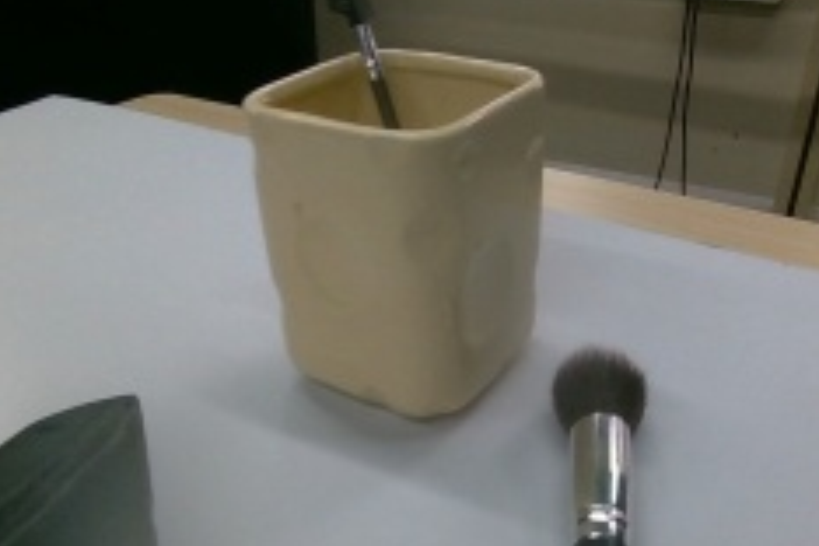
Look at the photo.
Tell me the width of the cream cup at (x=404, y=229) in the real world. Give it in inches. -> 3.7in
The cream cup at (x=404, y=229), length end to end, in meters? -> 0.136m
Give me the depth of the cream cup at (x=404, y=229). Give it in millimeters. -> 226mm
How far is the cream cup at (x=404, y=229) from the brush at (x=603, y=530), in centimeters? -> 10.5cm
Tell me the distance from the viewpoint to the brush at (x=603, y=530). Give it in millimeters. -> 214mm
